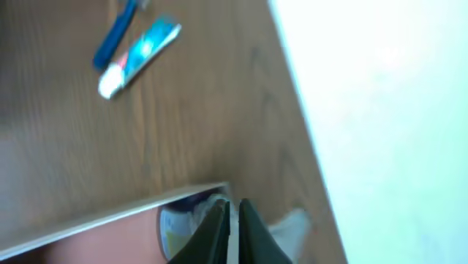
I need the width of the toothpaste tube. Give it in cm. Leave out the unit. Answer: 2.6
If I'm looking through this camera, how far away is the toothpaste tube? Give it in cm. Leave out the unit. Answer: 26.8
